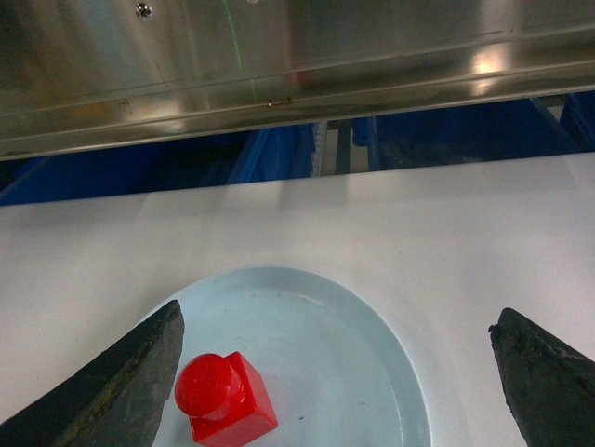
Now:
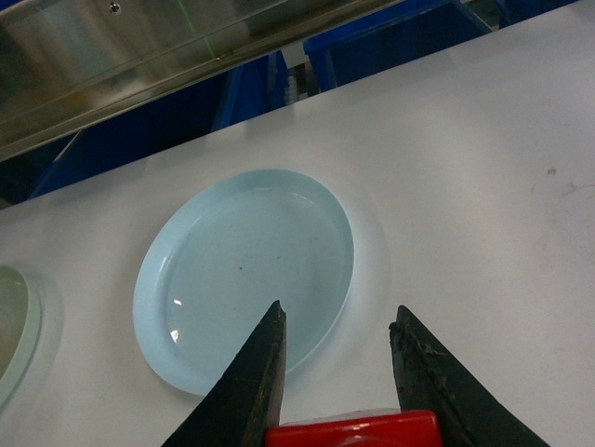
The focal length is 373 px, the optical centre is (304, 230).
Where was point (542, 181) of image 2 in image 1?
out of view
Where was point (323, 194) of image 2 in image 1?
[383, 336]
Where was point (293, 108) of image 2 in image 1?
[347, 181]
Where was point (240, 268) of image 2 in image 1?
hidden
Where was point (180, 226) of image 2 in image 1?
hidden
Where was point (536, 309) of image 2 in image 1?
out of view
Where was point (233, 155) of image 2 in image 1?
[258, 226]
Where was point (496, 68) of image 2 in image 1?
out of view
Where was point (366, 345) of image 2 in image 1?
out of view
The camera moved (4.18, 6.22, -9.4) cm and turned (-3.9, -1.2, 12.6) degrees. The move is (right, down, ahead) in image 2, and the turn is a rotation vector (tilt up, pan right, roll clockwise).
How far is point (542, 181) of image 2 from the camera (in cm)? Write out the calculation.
Match in image 1: out of view, so can't triangulate
Estimated depth ≈ 26.2 cm
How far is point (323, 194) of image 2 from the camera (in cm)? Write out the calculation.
Match in image 1: (383, 336)
Lens distortion: small
Without the rotation = (383, 336) rotated by (3.9, 1.2, -12.6) degrees = (408, 289)
Parallax in y = 289 - 194 = 95 px
Pixels from centre = 289 - 230 = 59 px
Depth = (focal length × move down - pixels from centre × move ahead) / parallax = (373 × 6.22 - 59 × (-9.4)) / 95 = (2320.06 - (-554.6)) / 95 = 2874.66 / 95 = 30.3 cm
